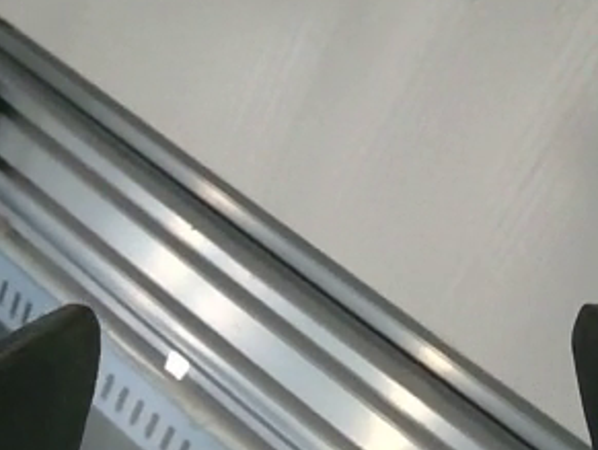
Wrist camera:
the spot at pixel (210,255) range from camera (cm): 38.6
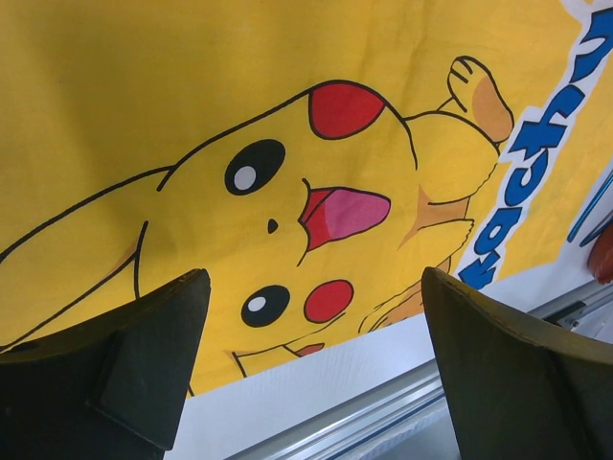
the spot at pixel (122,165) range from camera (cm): 13.1
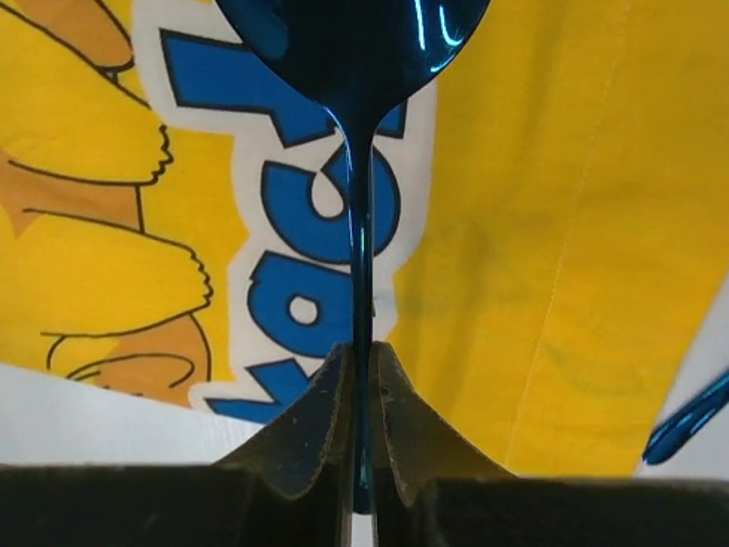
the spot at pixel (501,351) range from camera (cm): 19.5
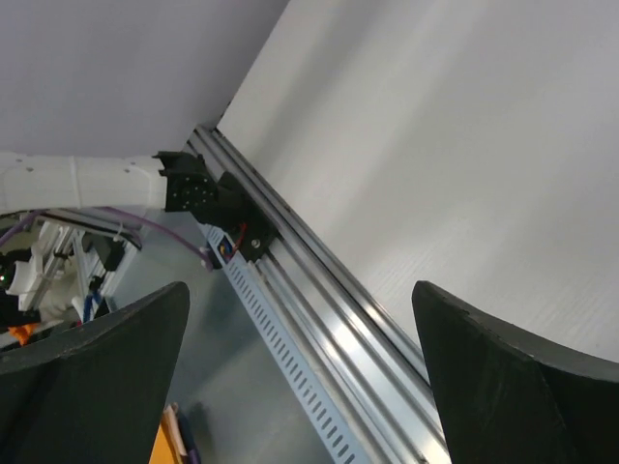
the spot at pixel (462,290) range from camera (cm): 35.3
